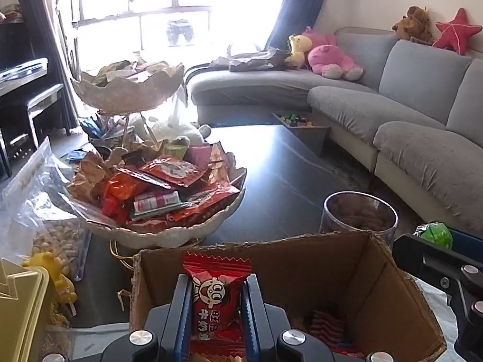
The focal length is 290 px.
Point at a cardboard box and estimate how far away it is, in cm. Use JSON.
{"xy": [350, 275], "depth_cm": 29.9}
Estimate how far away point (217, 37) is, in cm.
345.1
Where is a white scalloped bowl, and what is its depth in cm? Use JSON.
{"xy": [176, 236], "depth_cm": 35.0}
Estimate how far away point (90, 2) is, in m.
2.903
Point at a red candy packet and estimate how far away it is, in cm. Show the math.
Position in the image: (218, 279)
Opposite edges: (207, 340), (218, 257)
Size in pixels = √((218 − 207)² + (340 − 257)²) = 84 px
True size ≈ 3.5 cm
Depth = focal length × true size ÷ size in pixels = 290 × 3.5 ÷ 84 = 12.1 cm
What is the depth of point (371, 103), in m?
1.318
